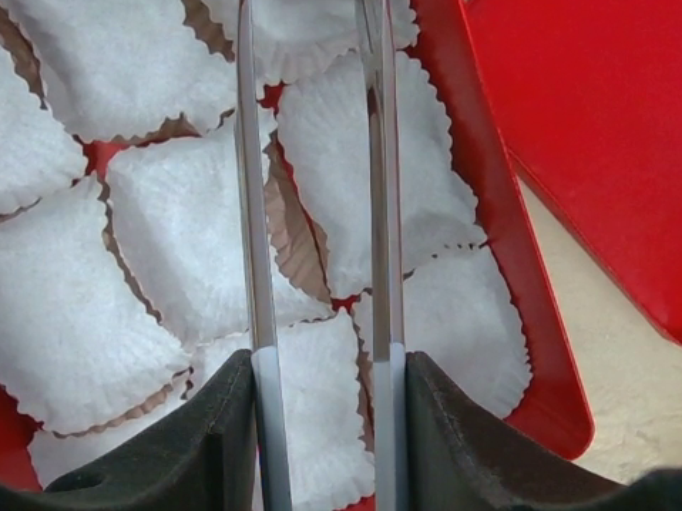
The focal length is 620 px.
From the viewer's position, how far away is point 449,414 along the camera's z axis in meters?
0.10

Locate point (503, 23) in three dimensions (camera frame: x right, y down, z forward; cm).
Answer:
(6.6, -9.4, 25.9)

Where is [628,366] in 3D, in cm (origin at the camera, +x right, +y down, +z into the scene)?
(14.4, 5.6, 30.6)

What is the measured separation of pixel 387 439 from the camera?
4.85 inches

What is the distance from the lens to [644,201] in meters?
0.29

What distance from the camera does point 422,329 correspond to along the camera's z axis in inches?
10.18

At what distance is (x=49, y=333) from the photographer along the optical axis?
0.23m

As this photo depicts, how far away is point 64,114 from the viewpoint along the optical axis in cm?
21.1

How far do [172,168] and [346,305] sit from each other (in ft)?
0.28

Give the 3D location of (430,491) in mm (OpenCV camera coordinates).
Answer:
(14, 37, 95)

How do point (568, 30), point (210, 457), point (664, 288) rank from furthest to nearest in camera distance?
1. point (664, 288)
2. point (568, 30)
3. point (210, 457)

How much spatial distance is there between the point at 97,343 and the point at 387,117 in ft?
0.47

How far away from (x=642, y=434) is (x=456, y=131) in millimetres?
200

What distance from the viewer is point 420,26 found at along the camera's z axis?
0.23m

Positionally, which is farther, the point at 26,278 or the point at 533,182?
the point at 533,182

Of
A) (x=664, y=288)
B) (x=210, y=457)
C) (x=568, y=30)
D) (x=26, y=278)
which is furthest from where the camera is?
(x=664, y=288)

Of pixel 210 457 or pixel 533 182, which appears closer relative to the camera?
pixel 210 457

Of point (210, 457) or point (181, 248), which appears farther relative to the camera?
point (181, 248)

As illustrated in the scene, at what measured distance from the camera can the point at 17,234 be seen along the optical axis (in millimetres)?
218

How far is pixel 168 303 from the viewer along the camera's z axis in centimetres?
22.7

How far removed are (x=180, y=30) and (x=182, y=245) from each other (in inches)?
2.90

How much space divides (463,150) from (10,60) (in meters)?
0.16

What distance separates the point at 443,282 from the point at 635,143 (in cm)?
11.4
